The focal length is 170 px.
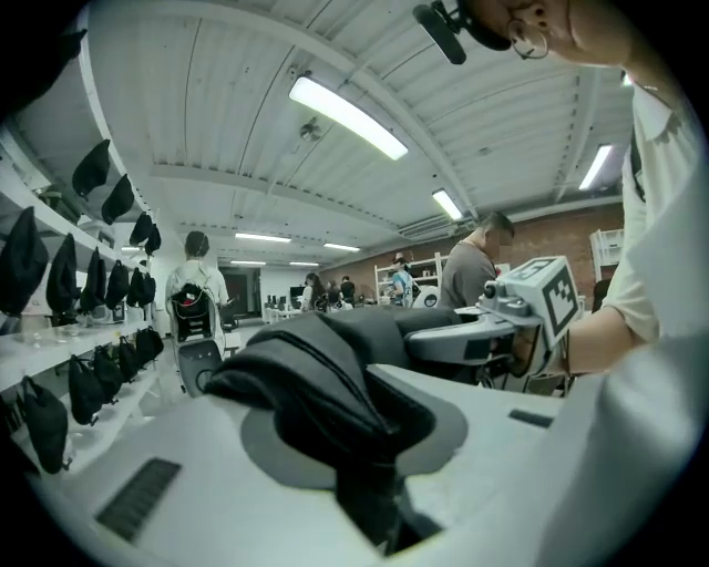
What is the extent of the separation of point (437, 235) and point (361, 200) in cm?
226.9

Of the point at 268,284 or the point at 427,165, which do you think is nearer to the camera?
the point at 427,165

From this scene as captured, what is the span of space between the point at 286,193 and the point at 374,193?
1468mm

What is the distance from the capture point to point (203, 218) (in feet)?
8.295

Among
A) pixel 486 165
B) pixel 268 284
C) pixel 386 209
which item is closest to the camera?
pixel 486 165

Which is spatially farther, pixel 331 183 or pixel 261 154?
pixel 331 183

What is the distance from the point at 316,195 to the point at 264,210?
1.081m

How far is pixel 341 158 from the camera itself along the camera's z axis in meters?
1.866

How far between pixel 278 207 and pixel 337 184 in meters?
1.187

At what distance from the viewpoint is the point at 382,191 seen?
2636mm

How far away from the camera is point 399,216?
360.5 cm

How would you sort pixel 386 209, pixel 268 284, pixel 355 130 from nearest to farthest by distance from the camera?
pixel 355 130 < pixel 386 209 < pixel 268 284

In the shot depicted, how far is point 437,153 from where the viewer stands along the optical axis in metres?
1.520

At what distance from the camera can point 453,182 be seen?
204.4cm

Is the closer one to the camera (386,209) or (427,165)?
(427,165)

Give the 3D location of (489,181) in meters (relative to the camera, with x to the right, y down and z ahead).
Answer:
(2.367, -1.793, 2.178)

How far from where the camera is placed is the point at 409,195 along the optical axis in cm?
277.2

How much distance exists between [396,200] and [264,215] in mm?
2583

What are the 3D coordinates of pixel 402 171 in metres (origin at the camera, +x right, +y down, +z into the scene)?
(0.718, -1.651, 2.136)

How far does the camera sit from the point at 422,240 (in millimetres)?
4211

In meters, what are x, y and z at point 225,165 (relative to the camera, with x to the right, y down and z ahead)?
(-1.626, -1.497, 1.545)

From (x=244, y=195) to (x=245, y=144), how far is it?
3.520ft

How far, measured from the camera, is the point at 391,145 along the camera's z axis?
1.284 metres
